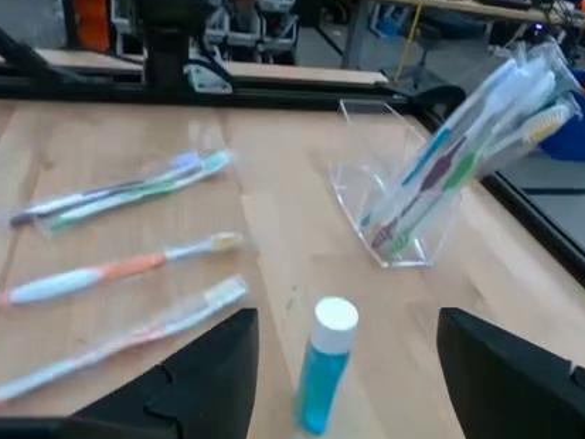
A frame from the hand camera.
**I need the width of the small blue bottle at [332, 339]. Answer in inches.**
0.8 inches

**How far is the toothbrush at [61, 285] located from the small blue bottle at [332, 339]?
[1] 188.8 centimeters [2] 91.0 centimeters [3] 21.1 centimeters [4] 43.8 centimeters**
[3]

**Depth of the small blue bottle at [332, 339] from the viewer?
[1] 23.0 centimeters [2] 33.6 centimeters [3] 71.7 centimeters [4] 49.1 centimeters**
[1]

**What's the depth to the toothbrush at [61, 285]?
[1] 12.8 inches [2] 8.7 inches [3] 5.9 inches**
[1]

